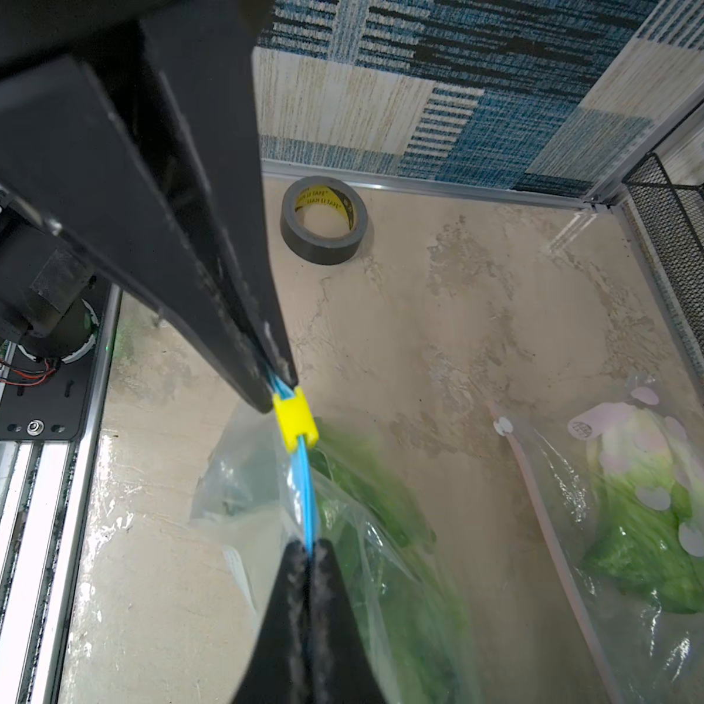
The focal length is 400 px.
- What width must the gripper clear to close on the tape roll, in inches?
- Side to side, the width of the tape roll is about 4.1 inches.
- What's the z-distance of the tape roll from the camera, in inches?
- The photo places the tape roll at a depth of 19.8 inches.
